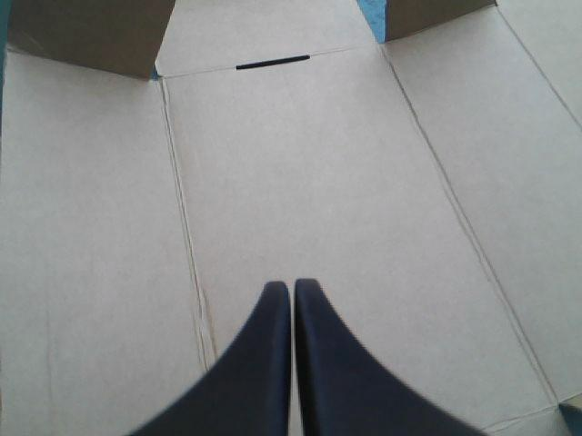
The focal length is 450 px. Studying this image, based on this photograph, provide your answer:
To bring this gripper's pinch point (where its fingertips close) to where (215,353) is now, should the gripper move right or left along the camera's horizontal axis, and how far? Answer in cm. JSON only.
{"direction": "left", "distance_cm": 4.2}

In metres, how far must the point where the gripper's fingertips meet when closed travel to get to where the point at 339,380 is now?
0.05

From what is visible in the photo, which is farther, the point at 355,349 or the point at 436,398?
the point at 436,398

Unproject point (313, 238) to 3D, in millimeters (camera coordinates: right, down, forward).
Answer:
(17, 28, 289)

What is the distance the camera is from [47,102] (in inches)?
13.19

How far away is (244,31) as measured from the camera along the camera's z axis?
0.38 metres

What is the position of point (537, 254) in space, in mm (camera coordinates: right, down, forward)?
(159, 38, 289)

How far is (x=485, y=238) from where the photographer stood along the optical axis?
0.29 m

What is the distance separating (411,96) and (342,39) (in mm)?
79

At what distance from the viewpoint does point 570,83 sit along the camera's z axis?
36.0cm

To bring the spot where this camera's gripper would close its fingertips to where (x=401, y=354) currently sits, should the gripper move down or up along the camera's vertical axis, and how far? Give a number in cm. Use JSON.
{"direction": "down", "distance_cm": 5.9}

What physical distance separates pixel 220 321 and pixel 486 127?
0.24 meters

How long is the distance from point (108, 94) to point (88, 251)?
127 mm

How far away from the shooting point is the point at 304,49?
370 mm

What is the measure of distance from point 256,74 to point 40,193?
17.7 cm

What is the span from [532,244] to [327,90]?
180 millimetres

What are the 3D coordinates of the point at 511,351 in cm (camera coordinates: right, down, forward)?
(12.8, 8.9, 26.1)

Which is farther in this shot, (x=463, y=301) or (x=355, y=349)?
(x=463, y=301)

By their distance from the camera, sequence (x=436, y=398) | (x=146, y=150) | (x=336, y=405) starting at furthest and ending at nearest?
(x=146, y=150) > (x=436, y=398) > (x=336, y=405)

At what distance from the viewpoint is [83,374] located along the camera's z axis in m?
0.25

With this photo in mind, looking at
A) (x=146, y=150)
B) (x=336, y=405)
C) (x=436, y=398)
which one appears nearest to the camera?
(x=336, y=405)

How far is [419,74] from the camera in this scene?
1.182ft

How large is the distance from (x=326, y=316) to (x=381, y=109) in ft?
0.89

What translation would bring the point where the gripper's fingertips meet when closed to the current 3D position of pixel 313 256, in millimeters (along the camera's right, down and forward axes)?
(15, 7, 163)

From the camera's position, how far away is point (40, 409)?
0.779 feet

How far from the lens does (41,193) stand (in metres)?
0.30

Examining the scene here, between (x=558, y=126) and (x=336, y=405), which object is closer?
(x=336, y=405)
